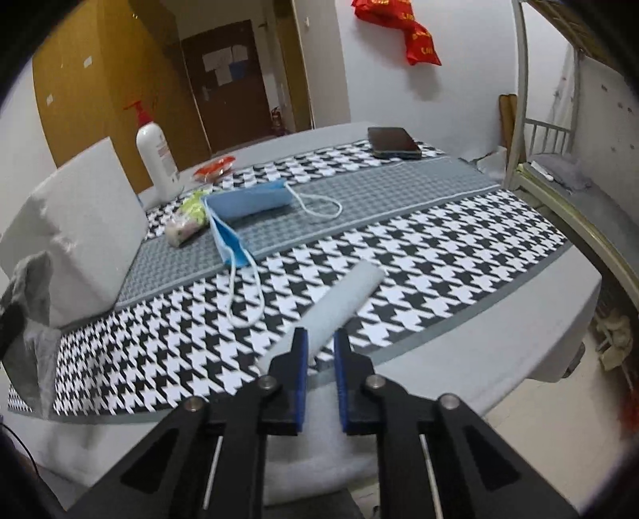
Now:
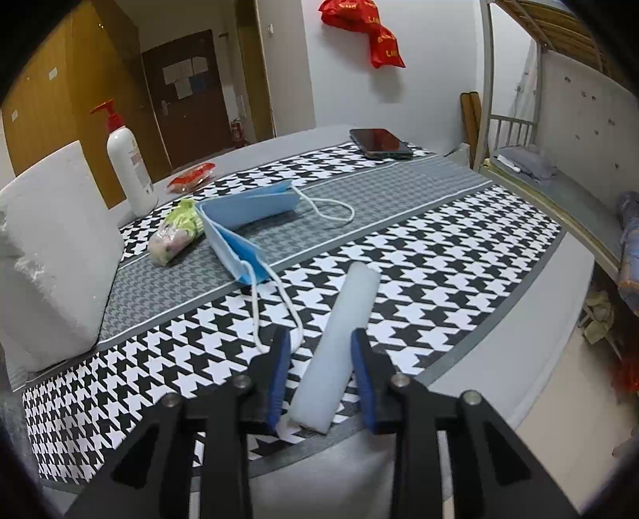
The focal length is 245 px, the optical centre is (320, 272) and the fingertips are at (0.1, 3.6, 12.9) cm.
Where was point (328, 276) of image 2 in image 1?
[300, 266]
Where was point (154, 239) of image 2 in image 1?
[170, 223]
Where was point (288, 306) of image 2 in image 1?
[258, 287]
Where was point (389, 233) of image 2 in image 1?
[367, 231]
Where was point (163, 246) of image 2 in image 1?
[176, 230]
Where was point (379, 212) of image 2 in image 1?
[366, 210]
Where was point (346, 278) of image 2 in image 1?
[313, 268]
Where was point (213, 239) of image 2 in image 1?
[212, 228]
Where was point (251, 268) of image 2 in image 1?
[232, 254]
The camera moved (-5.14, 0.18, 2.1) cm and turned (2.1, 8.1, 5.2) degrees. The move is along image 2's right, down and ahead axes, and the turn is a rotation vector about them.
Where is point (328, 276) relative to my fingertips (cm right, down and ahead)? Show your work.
Match in image 1: (300, 266)
Lens distortion: small
Without the rotation = (300, 266) rotated by (-2.1, -8.1, -5.2) degrees = (264, 278)
Parallax in x = 264 - 328 = -64 px
Pixels from centre = 264 - 320 = -56 px
Depth = (focal length * move right - pixels from centre * move ahead) / parallax = (245 * (-5.14) - (-56) * 2.1) / (-64) = (-1259.3 - (-117.6)) / (-64) = -1141.7 / (-64) = 17.8 cm
Right of the camera = (x - centre x) * depth / focal length = (328 - 320) * 17.8 / 245 = 0.6 cm
Down from the camera = (y - centre y) * depth / focal length = (276 - 272) * 17.8 / 245 = 0.3 cm
Offset = (right, down, depth) - fingertips = (0.6, 0.3, 17.8) - (0.1, 3.6, 12.9) = (0.5, -3.3, 4.9) cm
Is that point where the fingertips would close? no
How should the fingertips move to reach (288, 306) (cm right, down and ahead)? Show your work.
Match in image 1: (258, 287)
Lens distortion: small
Without the rotation = (258, 287) rotated by (-2.1, -8.1, -5.2) degrees = (221, 304)
Parallax in x = 221 - 288 = -67 px
Pixels from centre = 221 - 320 = -99 px
Depth = (focal length * move right - pixels from centre * move ahead) / parallax = (245 * (-5.14) - (-99) * 2.1) / (-67) = (-1259.3 - (-207.9)) / (-67) = -1051.4 / (-67) = 15.7 cm
Right of the camera = (x - centre x) * depth / focal length = (288 - 320) * 15.7 / 245 = -2.1 cm
Down from the camera = (y - centre y) * depth / focal length = (306 - 272) * 15.7 / 245 = 2.2 cm
Offset = (right, down, depth) - fingertips = (-2.1, 2.2, 15.7) - (0.1, 3.6, 12.9) = (-2.2, -1.4, 2.8) cm
Is that point where the fingertips would close? no
